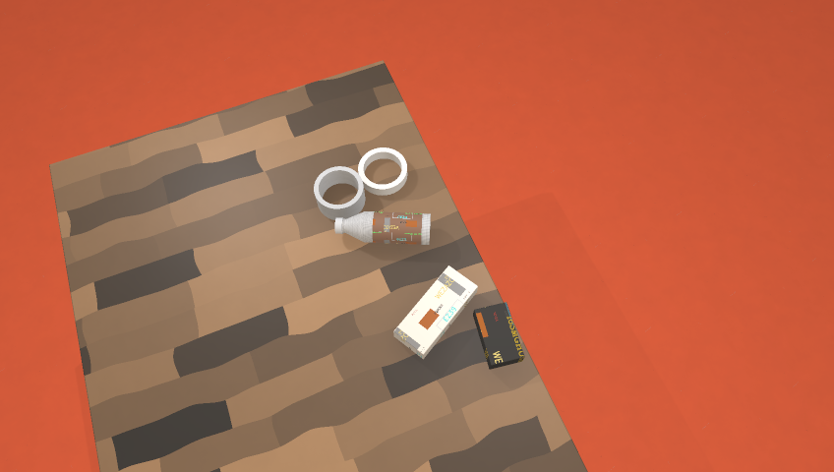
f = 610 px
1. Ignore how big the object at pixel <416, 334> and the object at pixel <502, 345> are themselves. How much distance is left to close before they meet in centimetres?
2.0
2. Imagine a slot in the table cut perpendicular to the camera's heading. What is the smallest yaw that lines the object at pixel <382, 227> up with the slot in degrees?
3
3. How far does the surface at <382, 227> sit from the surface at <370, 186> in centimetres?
11.3
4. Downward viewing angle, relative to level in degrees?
64
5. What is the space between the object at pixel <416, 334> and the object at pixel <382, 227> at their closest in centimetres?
5.7
